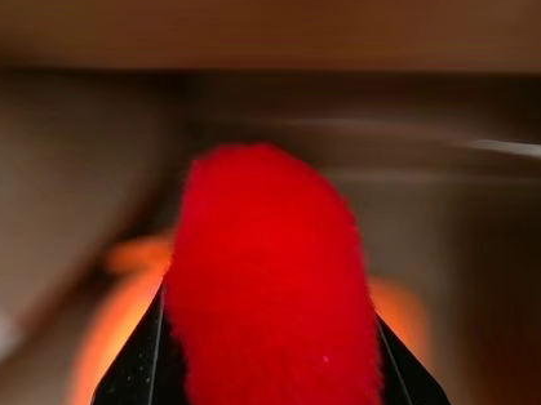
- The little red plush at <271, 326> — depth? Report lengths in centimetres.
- 6.0 centimetres
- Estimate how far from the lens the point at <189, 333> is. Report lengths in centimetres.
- 6.4 centimetres
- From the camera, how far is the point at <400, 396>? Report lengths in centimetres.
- 6.3 centimetres
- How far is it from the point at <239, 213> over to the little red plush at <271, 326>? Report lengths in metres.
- 0.018 metres
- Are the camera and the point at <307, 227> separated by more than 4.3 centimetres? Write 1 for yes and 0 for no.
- 1
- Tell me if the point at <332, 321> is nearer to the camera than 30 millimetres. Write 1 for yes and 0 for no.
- 0
